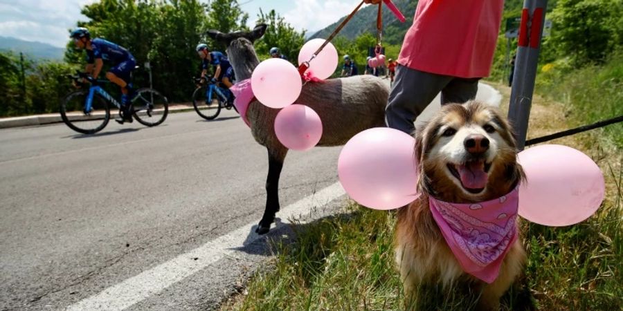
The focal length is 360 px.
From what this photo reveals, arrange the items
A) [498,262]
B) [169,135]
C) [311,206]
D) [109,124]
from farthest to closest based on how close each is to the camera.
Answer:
[109,124] > [169,135] > [311,206] > [498,262]

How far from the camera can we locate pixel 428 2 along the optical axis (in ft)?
7.73

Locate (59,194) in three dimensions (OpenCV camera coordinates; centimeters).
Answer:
(-300, 47, 425)

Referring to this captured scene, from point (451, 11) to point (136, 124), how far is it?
10622 millimetres

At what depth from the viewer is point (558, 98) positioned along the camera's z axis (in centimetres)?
961

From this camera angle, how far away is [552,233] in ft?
7.40

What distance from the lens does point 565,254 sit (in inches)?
82.4

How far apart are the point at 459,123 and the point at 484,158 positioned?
0.27m

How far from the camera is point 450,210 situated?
1.79 m

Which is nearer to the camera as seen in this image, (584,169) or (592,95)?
(584,169)

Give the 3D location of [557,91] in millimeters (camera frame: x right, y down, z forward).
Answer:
(7485, -1947, 10852)

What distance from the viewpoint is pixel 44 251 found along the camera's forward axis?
2797mm

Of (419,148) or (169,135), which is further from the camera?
(169,135)

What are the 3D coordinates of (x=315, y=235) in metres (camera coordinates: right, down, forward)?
(0.03, 0.57, 2.54)

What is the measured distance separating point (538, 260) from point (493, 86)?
26.8 m

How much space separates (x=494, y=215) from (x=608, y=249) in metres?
0.90

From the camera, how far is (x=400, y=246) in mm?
2072

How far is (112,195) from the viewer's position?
4152 mm

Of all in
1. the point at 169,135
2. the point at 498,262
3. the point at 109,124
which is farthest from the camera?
the point at 109,124

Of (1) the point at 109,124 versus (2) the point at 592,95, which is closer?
(2) the point at 592,95

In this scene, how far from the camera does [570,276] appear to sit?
1958mm

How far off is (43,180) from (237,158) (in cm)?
268

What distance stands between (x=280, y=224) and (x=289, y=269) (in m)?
1.04
